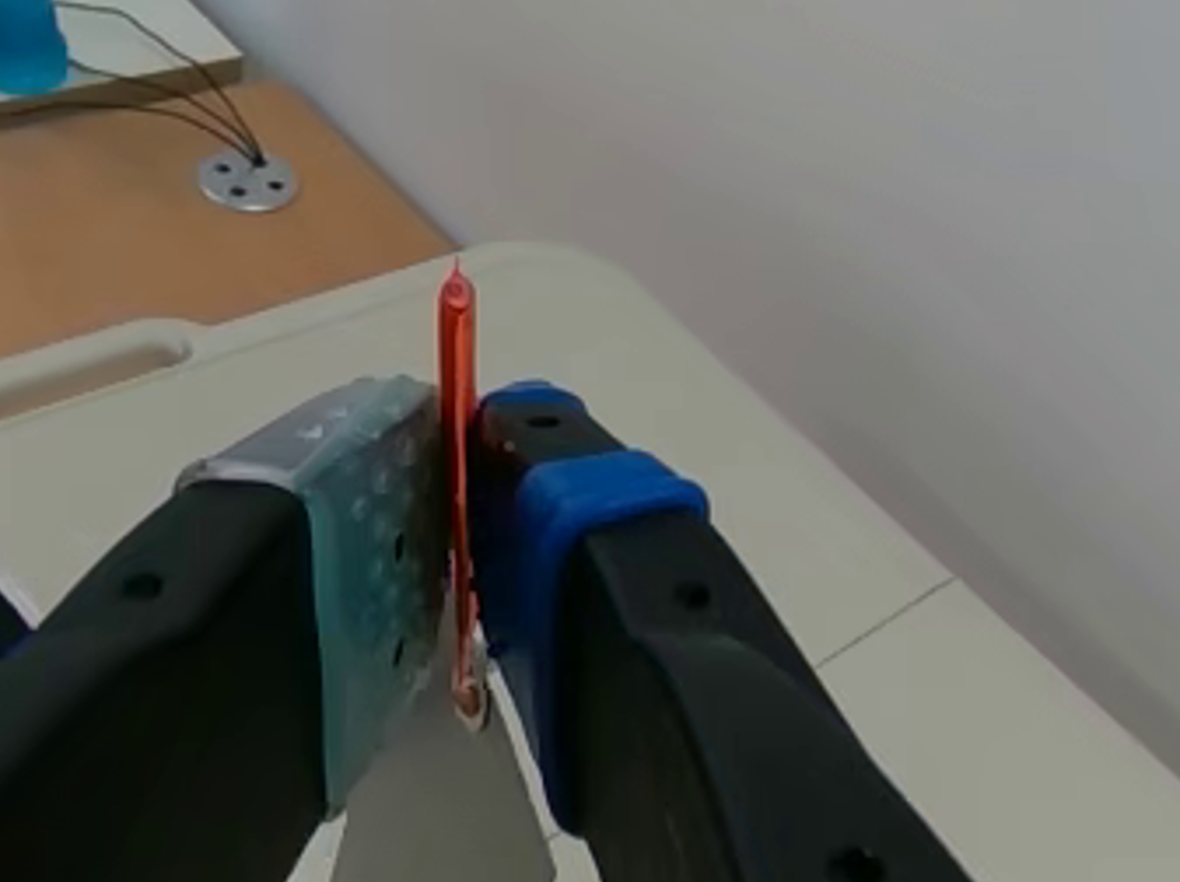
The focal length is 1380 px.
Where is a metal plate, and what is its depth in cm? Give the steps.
Location: (239, 183)
Edges: (197, 175), (298, 191)
Span in pixels = √((298 - 197)² + (191 - 175)²) = 102 px
Actual span ≈ 7.5 cm
Distance = focal length · actual span / span in pixels = 1380 · 7.5 / 102 = 101.5 cm
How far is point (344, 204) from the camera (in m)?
1.050
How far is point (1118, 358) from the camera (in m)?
0.672
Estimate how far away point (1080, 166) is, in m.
0.653
